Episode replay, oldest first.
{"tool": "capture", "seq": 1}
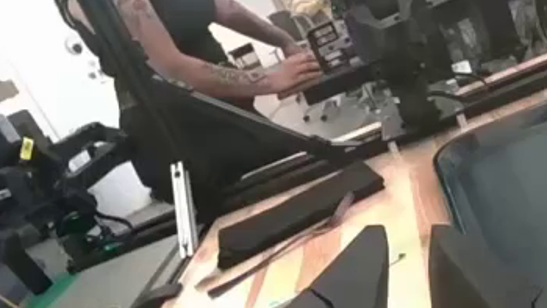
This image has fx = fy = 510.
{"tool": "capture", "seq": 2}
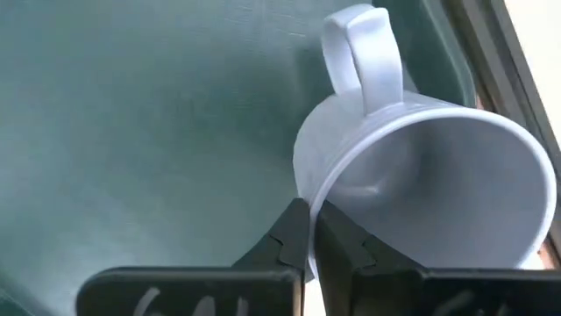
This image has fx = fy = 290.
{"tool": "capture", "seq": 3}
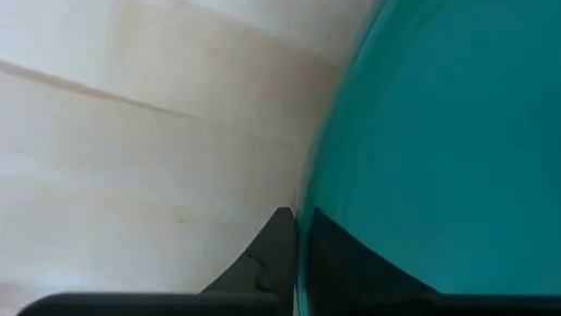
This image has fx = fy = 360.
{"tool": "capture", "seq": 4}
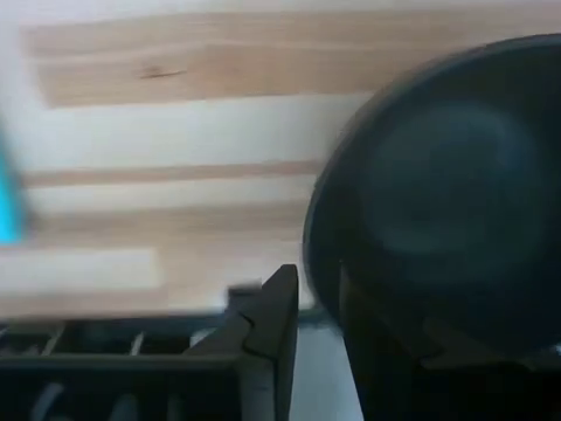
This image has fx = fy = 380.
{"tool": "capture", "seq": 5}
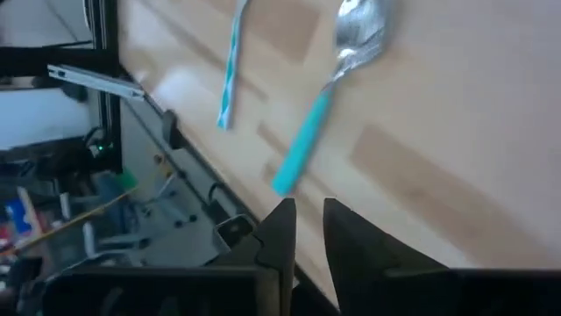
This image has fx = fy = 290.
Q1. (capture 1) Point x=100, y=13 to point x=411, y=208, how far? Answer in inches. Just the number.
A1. 20.3

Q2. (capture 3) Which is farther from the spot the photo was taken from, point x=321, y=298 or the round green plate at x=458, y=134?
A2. round green plate at x=458, y=134

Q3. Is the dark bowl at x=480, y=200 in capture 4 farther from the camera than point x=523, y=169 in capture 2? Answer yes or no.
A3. Yes.

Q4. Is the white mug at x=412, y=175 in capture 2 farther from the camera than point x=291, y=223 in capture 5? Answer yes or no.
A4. Yes.

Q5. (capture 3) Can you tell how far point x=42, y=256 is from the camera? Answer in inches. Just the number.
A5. 6.0

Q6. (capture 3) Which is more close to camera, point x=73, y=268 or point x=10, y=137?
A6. point x=10, y=137

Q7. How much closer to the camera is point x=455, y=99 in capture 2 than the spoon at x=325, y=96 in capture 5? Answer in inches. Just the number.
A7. 2.1

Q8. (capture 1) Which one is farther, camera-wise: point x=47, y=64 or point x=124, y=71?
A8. point x=47, y=64

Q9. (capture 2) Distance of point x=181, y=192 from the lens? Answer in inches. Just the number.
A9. 7.4

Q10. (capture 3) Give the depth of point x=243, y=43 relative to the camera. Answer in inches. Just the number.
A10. 6.0

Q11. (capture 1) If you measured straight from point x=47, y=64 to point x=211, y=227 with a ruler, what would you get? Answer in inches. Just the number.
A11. 148.9

